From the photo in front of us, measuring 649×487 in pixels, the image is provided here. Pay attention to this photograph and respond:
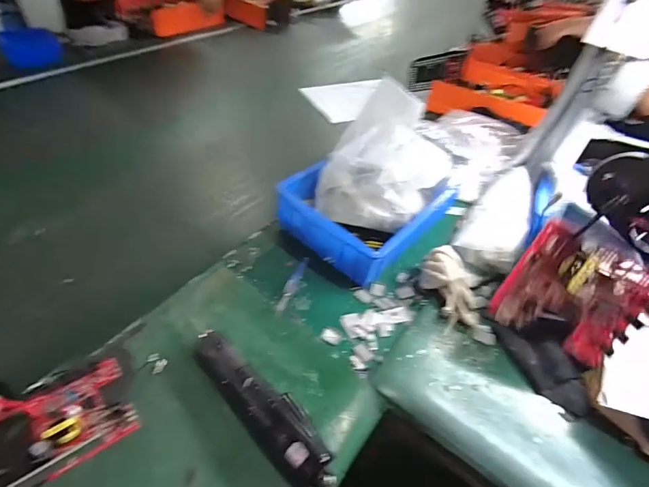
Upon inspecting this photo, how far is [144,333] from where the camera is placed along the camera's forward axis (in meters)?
0.471

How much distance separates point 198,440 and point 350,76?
1064mm

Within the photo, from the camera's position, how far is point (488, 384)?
47.4 centimetres

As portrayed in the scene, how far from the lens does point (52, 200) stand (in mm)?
882

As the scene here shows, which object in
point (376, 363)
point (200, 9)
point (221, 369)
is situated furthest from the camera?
point (200, 9)

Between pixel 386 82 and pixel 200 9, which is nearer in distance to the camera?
pixel 386 82

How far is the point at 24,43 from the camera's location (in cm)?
94.0

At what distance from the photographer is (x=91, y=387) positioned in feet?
1.381

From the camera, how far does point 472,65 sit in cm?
114.6

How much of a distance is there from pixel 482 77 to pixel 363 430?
3.514ft

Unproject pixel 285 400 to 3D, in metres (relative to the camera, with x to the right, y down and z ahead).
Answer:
(-0.041, 0.166, 0.401)

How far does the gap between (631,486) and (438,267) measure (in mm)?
313

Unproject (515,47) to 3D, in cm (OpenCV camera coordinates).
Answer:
(59.3, -60.7, 118.7)

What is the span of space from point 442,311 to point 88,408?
442 mm

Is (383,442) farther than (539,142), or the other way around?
(383,442)

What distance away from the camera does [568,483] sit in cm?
40.5

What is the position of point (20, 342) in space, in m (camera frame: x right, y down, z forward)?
(-0.635, 0.206, 0.787)

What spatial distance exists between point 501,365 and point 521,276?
239 millimetres

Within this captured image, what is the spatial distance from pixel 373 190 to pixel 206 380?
14.11 inches

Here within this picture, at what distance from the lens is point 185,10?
1.218m

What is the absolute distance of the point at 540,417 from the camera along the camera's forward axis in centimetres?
45.1

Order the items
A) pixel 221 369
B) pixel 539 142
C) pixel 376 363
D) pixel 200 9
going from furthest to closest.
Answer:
pixel 200 9, pixel 539 142, pixel 376 363, pixel 221 369
